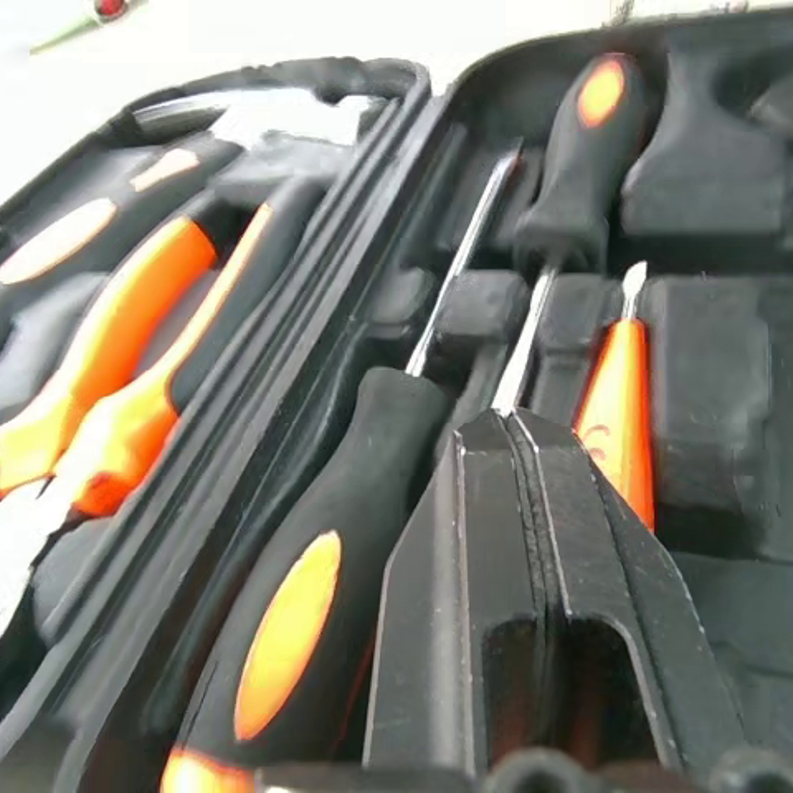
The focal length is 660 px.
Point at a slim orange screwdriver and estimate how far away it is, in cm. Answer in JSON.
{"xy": [612, 428], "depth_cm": 11.1}
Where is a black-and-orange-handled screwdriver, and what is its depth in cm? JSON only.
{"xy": [289, 656], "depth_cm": 9.4}
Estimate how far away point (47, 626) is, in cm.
10.4
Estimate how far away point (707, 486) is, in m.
0.103
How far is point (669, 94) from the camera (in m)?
0.174
